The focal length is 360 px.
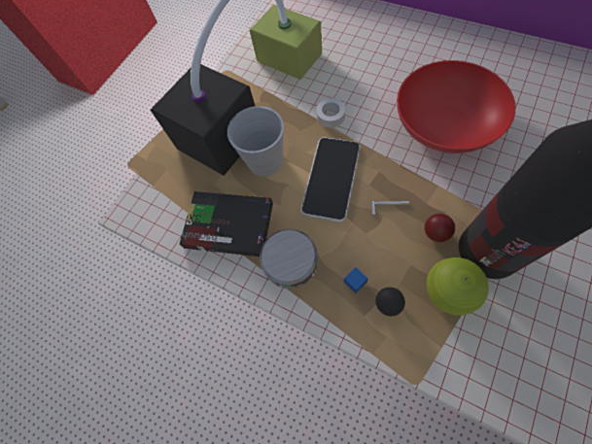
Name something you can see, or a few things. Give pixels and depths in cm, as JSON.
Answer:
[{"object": "cube", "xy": [356, 280], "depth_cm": 50.5}, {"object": "ball", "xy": [439, 227], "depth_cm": 50.7}, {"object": "box", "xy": [226, 223], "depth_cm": 56.4}, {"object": "phone", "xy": [330, 180], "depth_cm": 59.2}]

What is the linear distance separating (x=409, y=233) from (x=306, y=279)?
0.176m

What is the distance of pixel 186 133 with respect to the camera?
0.552 m

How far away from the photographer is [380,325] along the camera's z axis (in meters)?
0.501

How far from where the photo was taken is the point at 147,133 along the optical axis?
1.469 meters

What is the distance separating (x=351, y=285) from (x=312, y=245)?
79mm

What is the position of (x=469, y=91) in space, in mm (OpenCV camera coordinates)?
(302, -227, 625)

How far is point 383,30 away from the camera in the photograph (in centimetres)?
72.8

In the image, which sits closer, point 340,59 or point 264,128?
point 264,128

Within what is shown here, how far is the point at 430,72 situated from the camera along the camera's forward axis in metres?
0.622

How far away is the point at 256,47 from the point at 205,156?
25.9cm

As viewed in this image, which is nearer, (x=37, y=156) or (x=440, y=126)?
(x=440, y=126)

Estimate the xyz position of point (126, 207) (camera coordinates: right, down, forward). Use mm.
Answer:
(-292, -25, 620)

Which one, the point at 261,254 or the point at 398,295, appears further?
the point at 261,254

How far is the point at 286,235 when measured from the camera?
1.743ft

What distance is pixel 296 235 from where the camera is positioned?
530 mm

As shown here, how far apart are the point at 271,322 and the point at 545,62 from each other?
92.9cm

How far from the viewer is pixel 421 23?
72.5 centimetres
